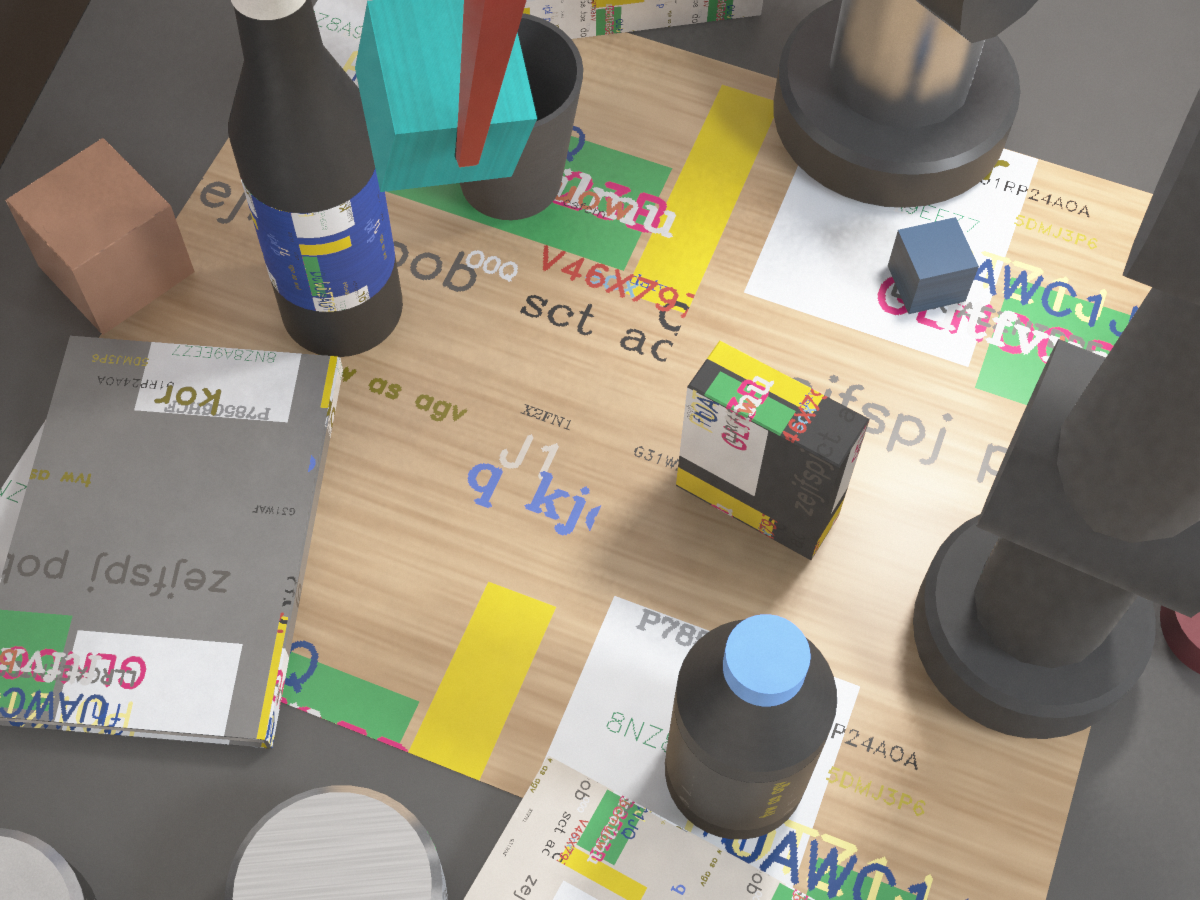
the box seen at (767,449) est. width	7.7 cm.
